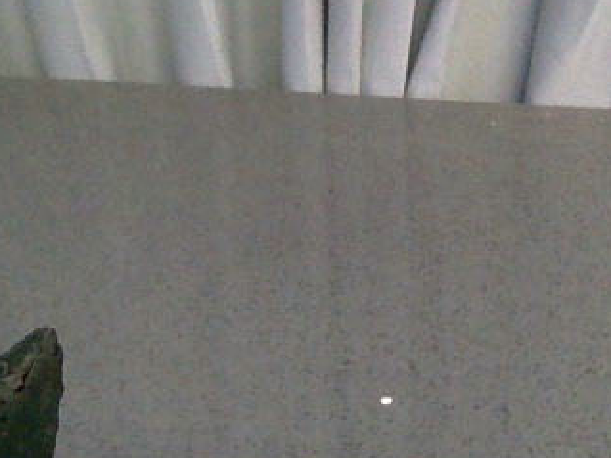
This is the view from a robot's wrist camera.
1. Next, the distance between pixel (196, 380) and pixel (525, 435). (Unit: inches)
Looks like 6.7 in.
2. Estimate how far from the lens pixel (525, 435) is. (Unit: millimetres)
It's about 373 mm away.
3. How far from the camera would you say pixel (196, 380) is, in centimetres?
Depth: 41.1 cm.
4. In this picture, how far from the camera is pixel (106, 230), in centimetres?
About 52.5 cm from the camera.
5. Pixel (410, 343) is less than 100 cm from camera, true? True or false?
True
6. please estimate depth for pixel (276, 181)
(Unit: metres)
The camera is 0.570 m from pixel (276, 181).
